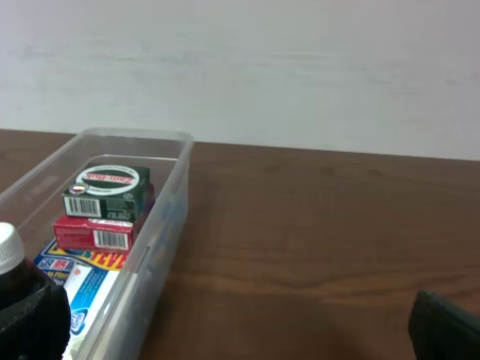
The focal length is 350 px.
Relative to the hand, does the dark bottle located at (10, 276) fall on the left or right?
The dark bottle located at (10, 276)? left.
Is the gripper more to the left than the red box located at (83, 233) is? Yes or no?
No
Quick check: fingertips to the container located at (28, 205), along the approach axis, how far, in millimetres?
The container located at (28, 205): 194mm.
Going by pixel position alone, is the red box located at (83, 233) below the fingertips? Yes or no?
No.
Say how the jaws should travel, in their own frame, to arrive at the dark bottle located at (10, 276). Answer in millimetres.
You'd move 137mm to the left, 60mm down and 90mm forward.
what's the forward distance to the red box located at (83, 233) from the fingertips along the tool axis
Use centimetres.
About 18.8cm.
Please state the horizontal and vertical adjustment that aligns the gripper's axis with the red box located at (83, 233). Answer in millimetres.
In the gripper frame, pointing the fingers straight at the red box located at (83, 233) calls for a shift of 139mm to the left and 90mm down.
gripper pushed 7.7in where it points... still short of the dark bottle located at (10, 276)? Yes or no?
No
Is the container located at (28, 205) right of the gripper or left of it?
My answer: left.
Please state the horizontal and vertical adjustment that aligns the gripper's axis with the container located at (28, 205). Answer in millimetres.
In the gripper frame, pointing the fingers straight at the container located at (28, 205) calls for a shift of 186mm to the left and 66mm down.
